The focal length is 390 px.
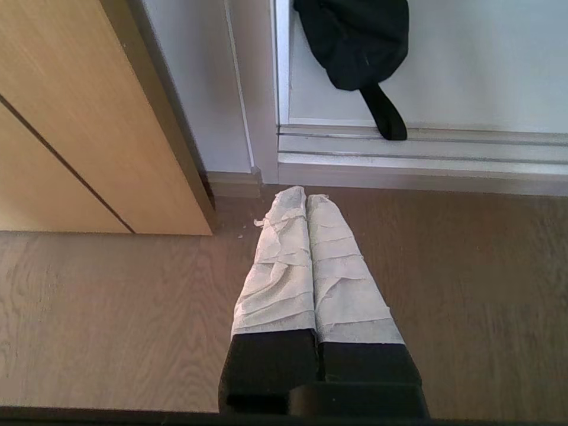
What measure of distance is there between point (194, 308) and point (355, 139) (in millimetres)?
431

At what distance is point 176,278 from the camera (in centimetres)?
68.8

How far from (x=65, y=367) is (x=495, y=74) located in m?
0.98

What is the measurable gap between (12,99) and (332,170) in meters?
0.52

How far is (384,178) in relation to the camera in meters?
0.75

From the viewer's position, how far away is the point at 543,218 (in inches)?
29.28

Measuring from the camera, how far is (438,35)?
2.733ft

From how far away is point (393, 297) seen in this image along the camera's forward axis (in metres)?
0.68

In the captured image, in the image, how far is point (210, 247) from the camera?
2.341ft

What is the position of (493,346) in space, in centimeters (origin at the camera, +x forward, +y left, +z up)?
(64.8, -35.0, -22.4)

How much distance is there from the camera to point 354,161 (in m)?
0.72

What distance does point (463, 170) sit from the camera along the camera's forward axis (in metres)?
0.71

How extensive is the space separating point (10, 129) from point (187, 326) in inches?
15.86

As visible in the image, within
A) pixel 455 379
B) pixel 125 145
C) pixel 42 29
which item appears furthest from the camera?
pixel 455 379

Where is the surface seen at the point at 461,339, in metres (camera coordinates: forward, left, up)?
(0.653, -0.299, -0.215)

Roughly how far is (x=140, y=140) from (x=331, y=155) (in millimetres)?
389

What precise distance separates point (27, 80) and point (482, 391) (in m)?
0.74

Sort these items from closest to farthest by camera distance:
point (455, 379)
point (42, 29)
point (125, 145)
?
point (42, 29) → point (125, 145) → point (455, 379)

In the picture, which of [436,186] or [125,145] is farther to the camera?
[436,186]

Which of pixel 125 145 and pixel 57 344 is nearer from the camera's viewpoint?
pixel 125 145

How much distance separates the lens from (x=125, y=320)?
25.81 inches

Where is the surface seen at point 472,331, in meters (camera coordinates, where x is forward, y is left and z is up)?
(0.658, -0.320, -0.202)
